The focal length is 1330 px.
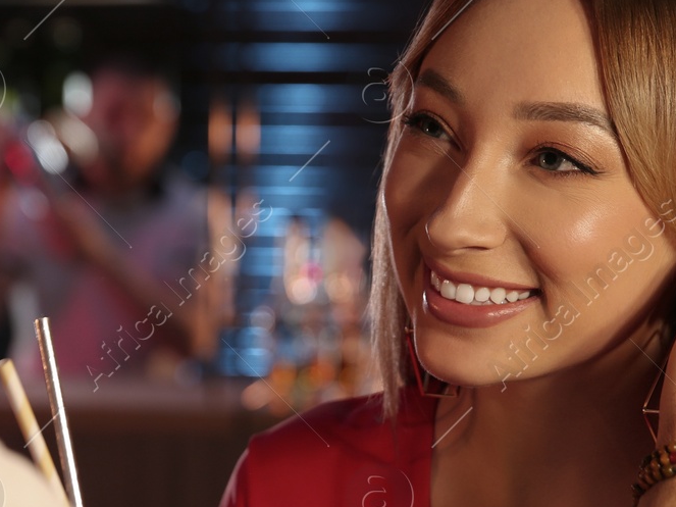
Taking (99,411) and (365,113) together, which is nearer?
(99,411)

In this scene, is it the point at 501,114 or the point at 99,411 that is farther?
the point at 99,411

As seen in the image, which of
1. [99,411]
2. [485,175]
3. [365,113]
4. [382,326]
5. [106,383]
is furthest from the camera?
[365,113]

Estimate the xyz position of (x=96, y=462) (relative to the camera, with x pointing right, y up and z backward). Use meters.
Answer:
(-0.63, -0.54, -3.40)

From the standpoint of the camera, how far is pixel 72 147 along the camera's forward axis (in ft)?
16.5

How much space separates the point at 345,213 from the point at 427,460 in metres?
3.87

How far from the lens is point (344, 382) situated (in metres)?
3.57

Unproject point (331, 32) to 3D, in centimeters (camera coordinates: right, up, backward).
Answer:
(-3, 87, -529)

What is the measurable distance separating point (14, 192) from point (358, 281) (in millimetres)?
1171

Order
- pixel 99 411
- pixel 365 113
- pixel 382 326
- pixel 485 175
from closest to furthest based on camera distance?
1. pixel 485 175
2. pixel 382 326
3. pixel 99 411
4. pixel 365 113

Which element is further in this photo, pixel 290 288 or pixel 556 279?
pixel 290 288

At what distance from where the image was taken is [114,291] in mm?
4158

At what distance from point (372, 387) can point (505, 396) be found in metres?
0.33

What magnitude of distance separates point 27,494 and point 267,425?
280 centimetres

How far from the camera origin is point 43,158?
5184mm

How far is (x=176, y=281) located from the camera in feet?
14.3

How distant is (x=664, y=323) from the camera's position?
1.52 metres

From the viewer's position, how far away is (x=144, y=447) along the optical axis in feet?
11.2

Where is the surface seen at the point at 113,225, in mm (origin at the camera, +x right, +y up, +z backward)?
(-751, 93, -4411)

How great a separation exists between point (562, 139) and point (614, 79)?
8cm

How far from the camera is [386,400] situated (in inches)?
67.0

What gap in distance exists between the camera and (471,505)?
1.59 metres

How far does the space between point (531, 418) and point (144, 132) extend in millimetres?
2948
